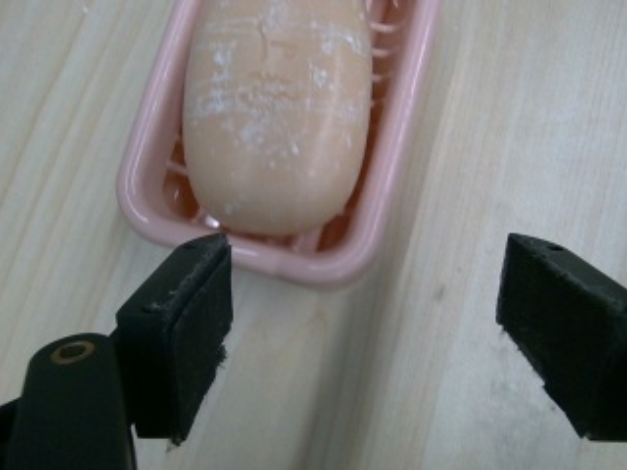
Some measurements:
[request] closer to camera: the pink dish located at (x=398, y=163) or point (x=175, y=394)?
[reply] point (x=175, y=394)
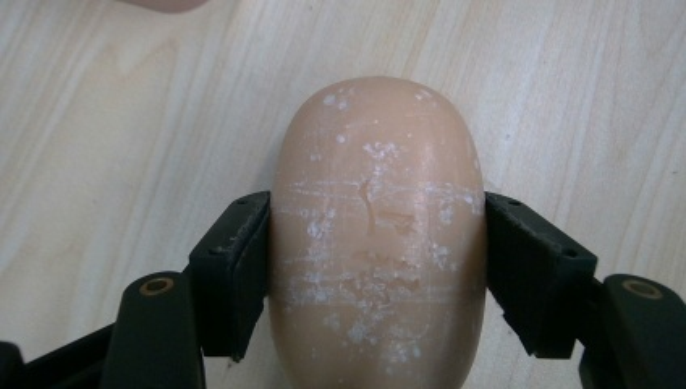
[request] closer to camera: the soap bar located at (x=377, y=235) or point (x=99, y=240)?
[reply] soap bar located at (x=377, y=235)
